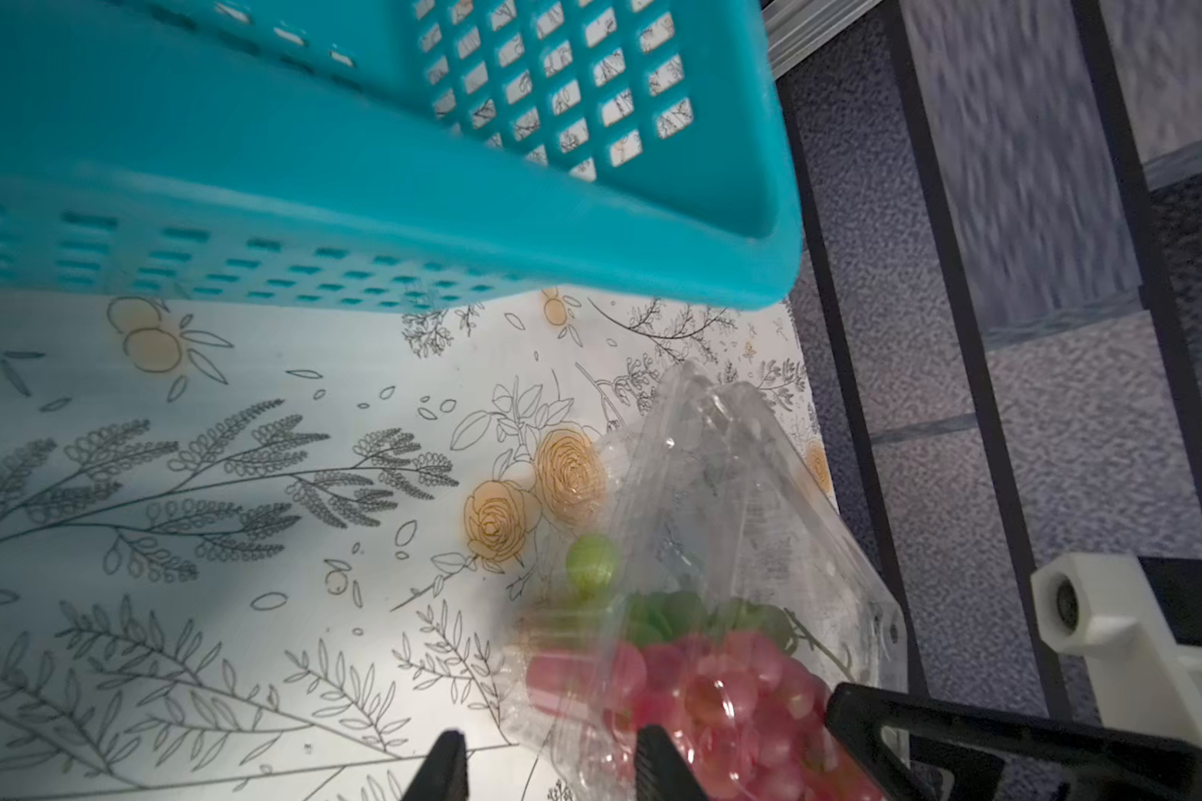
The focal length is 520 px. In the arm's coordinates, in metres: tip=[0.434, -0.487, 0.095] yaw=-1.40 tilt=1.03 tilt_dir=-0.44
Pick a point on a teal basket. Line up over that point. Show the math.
Teal basket: at (350, 155)
Where the gripper would land: (379, 712)
Error right in the image ≈ -0.057 m
Error up in the image ≈ 0.067 m
Image right, in the arm's axes = (cos(yaw), sin(yaw)) = (cos(-1.40), sin(-1.40)) = (0.170, -0.985)
Image up, in the arm's axes = (-sin(yaw), cos(yaw)) = (0.985, 0.170)
Move = error right · image right + error up · image up = -0.057 · (0.170, -0.985) + 0.067 · (0.985, 0.170) = (0.056, 0.068) m
Goal = tip + move = (0.434, -0.487) + (0.056, 0.068) = (0.490, -0.419) m
Distance to move = √(0.056² + 0.068²) = 0.088 m
Lined up to begin with (within 0.02 m)? 0.088 ≥ 0.02, so no
